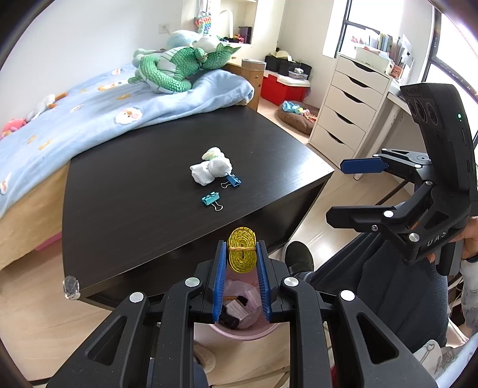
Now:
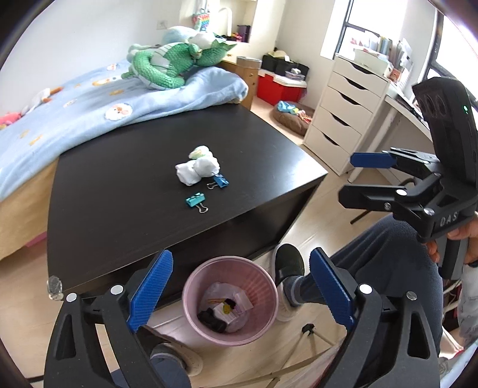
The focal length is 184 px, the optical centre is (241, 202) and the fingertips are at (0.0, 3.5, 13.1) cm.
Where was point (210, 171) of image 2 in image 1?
[224, 171]
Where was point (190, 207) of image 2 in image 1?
[205, 205]
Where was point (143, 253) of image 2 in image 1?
[159, 252]
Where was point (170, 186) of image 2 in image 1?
[185, 186]
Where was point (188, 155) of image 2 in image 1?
[202, 156]
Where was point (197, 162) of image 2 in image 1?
[211, 162]
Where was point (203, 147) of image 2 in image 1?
[215, 149]
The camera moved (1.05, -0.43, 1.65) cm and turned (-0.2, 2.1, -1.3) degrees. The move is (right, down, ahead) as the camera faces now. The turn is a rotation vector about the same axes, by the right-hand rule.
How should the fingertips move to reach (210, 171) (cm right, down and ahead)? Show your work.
Same point in image 1: (224, 171)
Lens distortion: small
Corrected for the turn = (224, 171) rotated by (0.2, -2.1, 1.3) degrees = (218, 170)
Disparity in x = 218 - 210 = 8 px, too small to triangulate
Depth by eye ~ 29.2 cm
Right of the camera ~ -4.9 cm
Down from the camera ~ -5.1 cm
From the fingertips = (right, down, depth) - fingertips = (-4.9, -5.1, 29.2) - (0.0, 3.5, 13.1) = (-4.9, -8.6, 16.1) cm
Between the fingers? no
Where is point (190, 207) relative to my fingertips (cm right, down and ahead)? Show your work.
Same point in image 1: (205, 205)
Lens distortion: small
Corrected for the turn = (205, 205) rotated by (0.2, -2.1, 1.3) degrees = (198, 203)
Disparity in x = 198 - 190 = 8 px, too small to triangulate
Depth by eye ~ 27.6 cm
Right of the camera ~ -7.8 cm
Down from the camera ~ 0.7 cm
From the fingertips = (right, down, depth) - fingertips = (-7.8, 0.7, 27.6) - (0.0, 3.5, 13.1) = (-7.8, -2.8, 14.5) cm
Between the fingers? no
